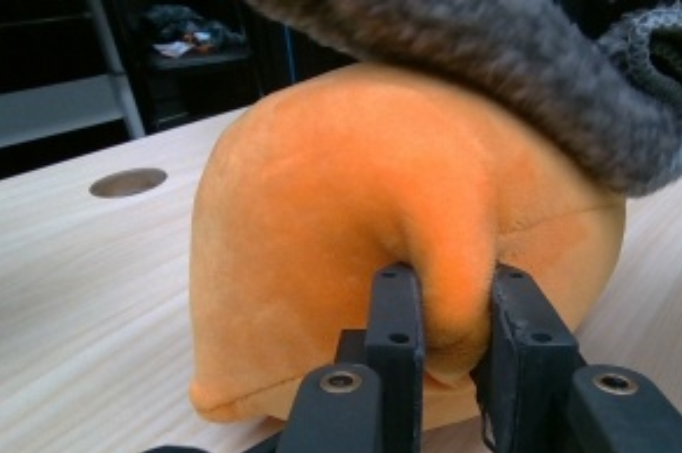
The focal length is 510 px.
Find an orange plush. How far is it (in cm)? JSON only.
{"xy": [377, 169], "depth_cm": 9.0}
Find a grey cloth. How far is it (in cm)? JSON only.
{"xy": [659, 78], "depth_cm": 11.2}
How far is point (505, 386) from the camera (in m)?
0.080
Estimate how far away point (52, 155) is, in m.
1.912
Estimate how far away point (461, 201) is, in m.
0.088
